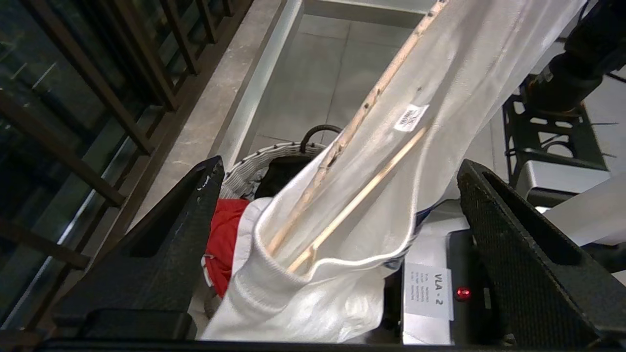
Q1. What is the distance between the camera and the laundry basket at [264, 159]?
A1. approx. 69.5 centimeters

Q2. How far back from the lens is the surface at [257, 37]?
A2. approx. 101.3 centimeters

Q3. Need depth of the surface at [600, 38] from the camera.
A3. approx. 49.5 centimeters

